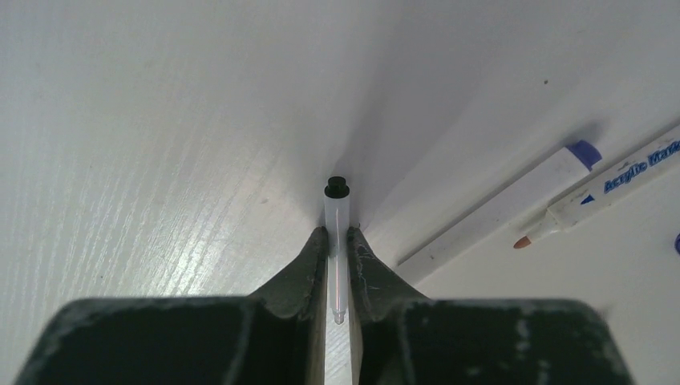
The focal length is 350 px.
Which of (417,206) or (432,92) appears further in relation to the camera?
(417,206)

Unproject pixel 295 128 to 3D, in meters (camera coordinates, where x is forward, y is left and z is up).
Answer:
(0.124, 0.017, 0.023)

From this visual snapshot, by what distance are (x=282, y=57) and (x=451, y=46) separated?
0.05m

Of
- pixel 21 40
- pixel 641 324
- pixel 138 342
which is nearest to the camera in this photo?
pixel 138 342

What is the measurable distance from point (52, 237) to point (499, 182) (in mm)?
190

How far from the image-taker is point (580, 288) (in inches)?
6.79

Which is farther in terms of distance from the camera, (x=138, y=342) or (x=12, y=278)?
(x=12, y=278)

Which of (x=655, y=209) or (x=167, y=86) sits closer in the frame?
(x=167, y=86)

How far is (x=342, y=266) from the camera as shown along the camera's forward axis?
0.15 m

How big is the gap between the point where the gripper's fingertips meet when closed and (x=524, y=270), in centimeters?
9.3

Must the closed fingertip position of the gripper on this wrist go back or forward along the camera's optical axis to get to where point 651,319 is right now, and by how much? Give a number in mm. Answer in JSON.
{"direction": "forward", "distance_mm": 38}

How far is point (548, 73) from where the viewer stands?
11.5 cm

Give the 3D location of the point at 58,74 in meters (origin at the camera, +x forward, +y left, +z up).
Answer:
(0.112, 0.093, 0.039)

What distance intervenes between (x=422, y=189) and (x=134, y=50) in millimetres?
112

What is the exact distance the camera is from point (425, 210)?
0.473 ft

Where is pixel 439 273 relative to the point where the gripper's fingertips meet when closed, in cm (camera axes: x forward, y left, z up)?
(1.5, -4.9, -2.1)

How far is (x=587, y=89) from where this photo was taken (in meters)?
0.12

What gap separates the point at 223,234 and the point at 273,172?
40 mm

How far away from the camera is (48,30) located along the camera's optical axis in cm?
10.5

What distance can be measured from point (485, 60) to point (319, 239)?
8.3 centimetres

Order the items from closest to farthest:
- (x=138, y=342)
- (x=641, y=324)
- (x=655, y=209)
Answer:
(x=138, y=342) < (x=655, y=209) < (x=641, y=324)

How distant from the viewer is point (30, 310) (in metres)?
0.17

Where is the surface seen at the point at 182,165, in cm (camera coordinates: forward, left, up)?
(13.1, 6.1, 1.1)

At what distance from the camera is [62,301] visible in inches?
6.69

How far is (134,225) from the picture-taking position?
0.15 metres

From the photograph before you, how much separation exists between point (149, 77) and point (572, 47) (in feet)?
0.46

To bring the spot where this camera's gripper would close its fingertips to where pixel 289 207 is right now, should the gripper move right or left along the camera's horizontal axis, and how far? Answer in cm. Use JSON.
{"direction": "left", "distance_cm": 2.0}
